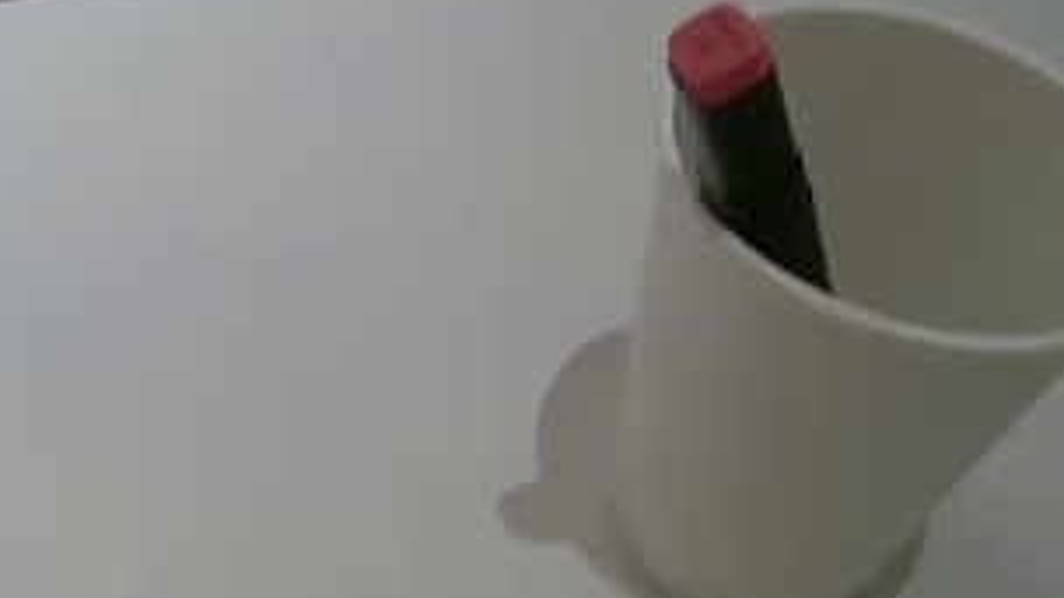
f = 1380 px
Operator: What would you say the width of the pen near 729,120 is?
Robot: 0.016 m.
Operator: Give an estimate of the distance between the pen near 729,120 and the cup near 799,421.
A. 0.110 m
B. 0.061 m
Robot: B
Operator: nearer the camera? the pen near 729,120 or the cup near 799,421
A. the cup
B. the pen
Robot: B
